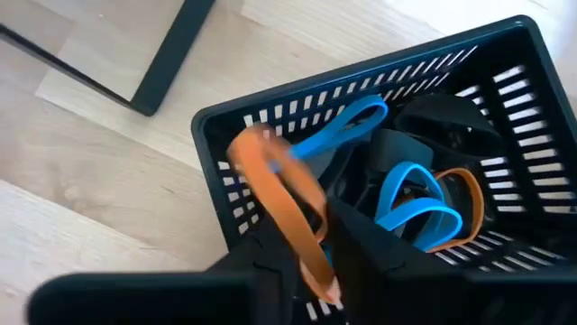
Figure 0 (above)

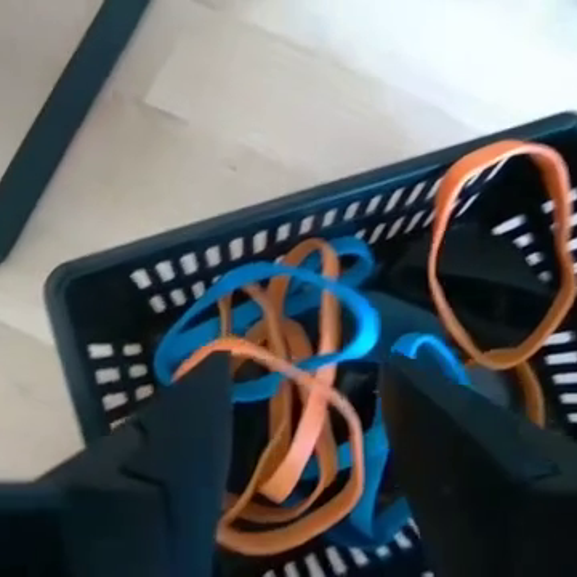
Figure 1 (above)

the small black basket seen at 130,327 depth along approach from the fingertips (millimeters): 53
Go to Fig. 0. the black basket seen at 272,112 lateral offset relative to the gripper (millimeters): left: 17
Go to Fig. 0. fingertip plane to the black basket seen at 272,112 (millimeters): 31
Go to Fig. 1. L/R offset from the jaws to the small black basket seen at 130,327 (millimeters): left: 53
